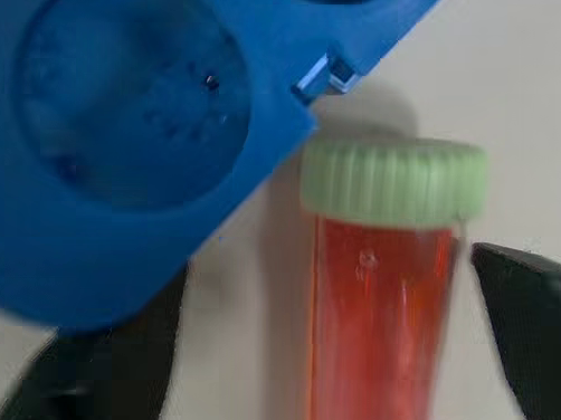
Q1. the spot at pixel <72, 209> or the spot at pixel <398, 410> nearer to camera
A1. The spot at pixel <72, 209>

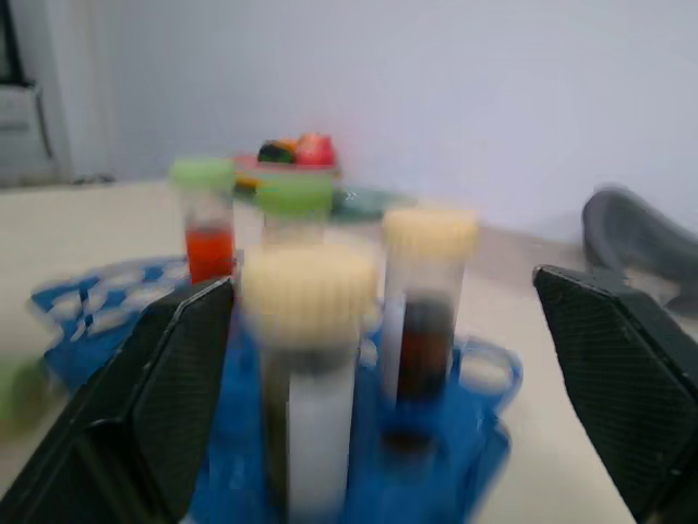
Q2. the spot at pixel <148, 378> or the spot at pixel <83, 331> nearer to camera
A2. The spot at pixel <148, 378>

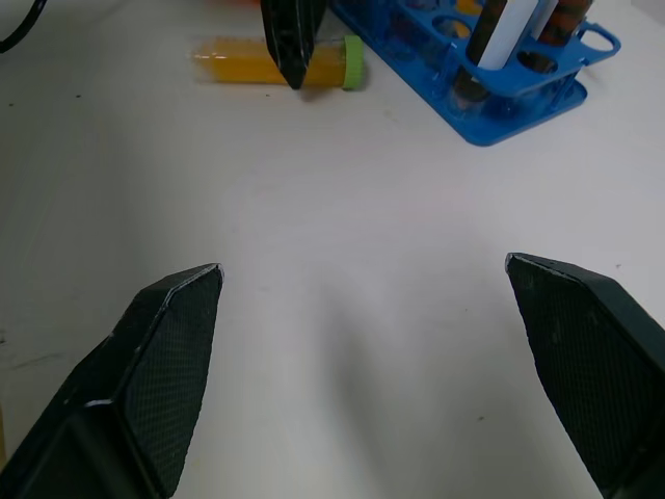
Q3. the spot at pixel <551, 262> or the spot at pixel <328, 105> nearer to camera
A3. The spot at pixel <551, 262>

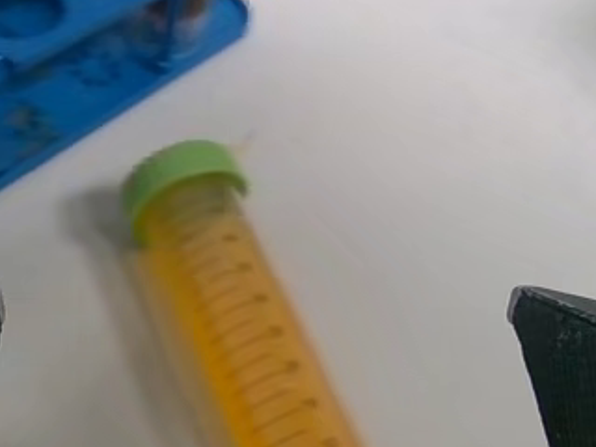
Q4. the spot at pixel <263, 423> or the spot at pixel <364, 161> nearer to camera
A4. The spot at pixel <263, 423>

